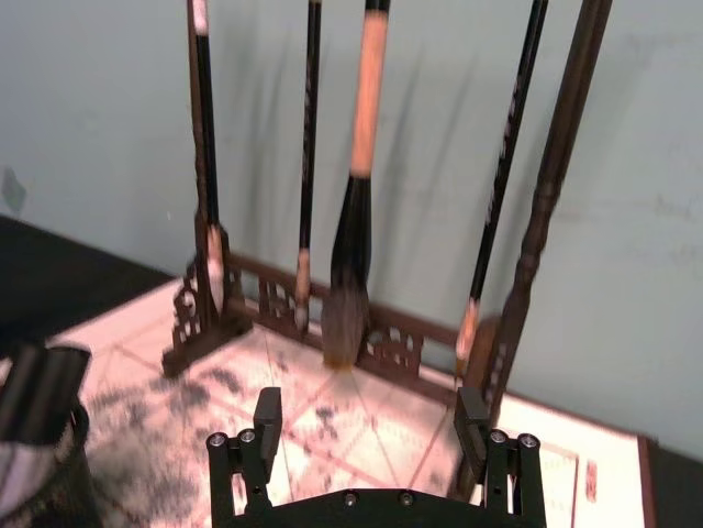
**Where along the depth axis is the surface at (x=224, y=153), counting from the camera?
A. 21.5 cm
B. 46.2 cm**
B

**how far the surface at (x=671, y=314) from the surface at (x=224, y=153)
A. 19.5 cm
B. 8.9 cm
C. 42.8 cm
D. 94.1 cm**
C

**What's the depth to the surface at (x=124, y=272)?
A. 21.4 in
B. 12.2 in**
A

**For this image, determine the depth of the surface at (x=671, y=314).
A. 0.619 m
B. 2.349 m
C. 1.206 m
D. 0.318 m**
D

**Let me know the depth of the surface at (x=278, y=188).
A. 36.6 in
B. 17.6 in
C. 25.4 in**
B

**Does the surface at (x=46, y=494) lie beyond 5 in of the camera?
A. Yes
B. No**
A

